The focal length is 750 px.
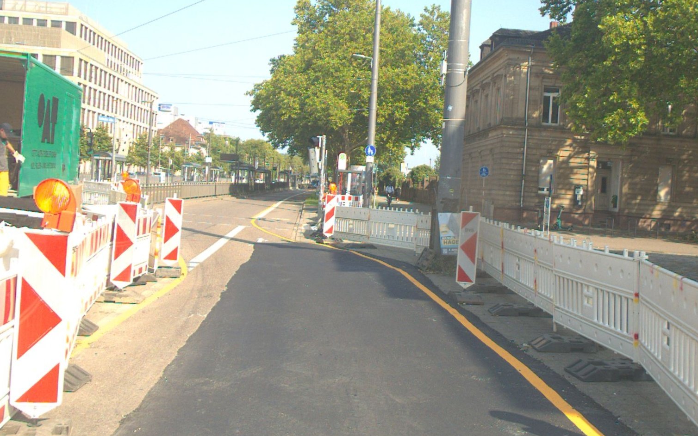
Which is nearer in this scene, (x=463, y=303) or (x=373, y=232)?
(x=463, y=303)

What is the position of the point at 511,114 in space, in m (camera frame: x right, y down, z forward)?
(9.50, -5.74, 43.07)

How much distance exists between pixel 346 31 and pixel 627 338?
5374 cm

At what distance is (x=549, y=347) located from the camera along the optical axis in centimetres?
774

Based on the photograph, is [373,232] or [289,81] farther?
[289,81]

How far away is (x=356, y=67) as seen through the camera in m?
64.5

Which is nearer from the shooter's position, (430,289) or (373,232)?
(430,289)

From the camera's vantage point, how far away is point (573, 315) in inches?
332

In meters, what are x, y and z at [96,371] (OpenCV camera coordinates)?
(-1.54, 0.89, 4.69)

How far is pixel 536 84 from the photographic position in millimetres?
43114

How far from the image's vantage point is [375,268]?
1363 cm

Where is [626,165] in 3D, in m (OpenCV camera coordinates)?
(16.37, -2.93, 43.29)

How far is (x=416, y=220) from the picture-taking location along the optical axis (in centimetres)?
1863

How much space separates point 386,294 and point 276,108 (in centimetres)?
4910

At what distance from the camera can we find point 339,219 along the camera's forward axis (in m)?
22.0

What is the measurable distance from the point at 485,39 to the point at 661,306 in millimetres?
47867

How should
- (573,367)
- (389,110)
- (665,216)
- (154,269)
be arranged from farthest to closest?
(389,110) > (665,216) > (154,269) > (573,367)

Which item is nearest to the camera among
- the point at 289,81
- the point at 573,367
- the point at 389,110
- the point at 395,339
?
the point at 573,367

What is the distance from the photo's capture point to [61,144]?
1768 cm

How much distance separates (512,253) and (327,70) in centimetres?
4714

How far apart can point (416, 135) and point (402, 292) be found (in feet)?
222

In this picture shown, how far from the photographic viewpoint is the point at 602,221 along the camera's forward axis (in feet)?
142

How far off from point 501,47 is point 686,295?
39709 millimetres
